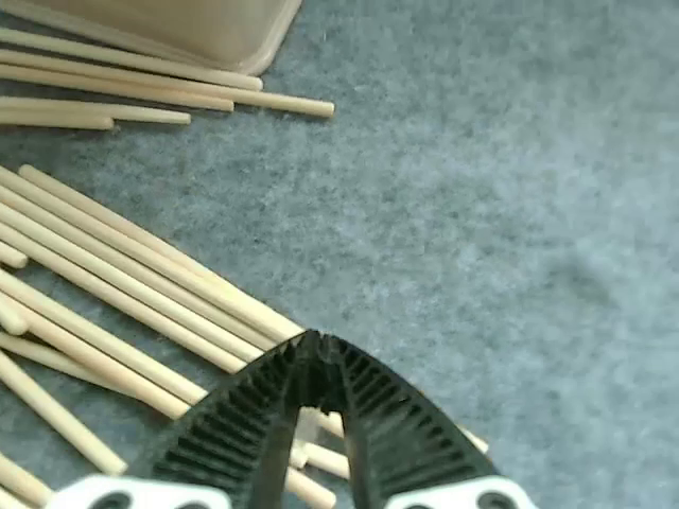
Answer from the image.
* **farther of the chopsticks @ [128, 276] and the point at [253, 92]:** the point at [253, 92]
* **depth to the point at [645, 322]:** 7.2 inches
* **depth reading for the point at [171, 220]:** 7.0 inches
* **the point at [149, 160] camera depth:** 7.4 inches
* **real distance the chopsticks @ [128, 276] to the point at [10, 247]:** 1.7 inches
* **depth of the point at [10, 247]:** 6.5 inches
